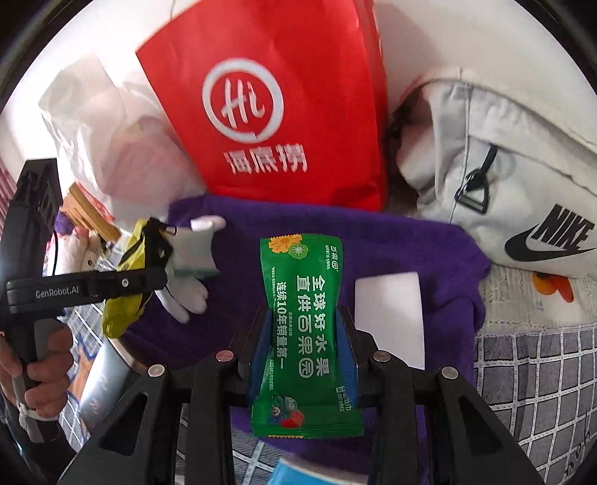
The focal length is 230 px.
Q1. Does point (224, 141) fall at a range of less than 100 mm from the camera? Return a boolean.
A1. False

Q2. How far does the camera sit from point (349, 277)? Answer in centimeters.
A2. Around 20.9 cm.

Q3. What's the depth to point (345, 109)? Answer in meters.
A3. 0.151 m.

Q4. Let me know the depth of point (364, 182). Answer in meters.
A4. Around 0.203 m.

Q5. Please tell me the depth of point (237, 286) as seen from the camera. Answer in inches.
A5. Looks like 9.3 in.

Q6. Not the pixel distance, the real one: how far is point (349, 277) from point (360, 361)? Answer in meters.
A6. I get 0.138 m.

